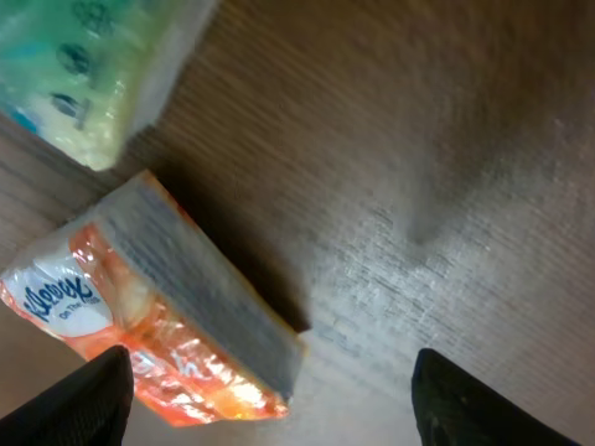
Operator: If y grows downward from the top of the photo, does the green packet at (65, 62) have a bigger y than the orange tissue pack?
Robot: no
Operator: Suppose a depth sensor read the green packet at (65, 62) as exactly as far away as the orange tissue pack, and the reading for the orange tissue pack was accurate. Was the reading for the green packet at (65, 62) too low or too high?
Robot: too high
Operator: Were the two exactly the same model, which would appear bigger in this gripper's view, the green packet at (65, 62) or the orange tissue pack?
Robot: the green packet
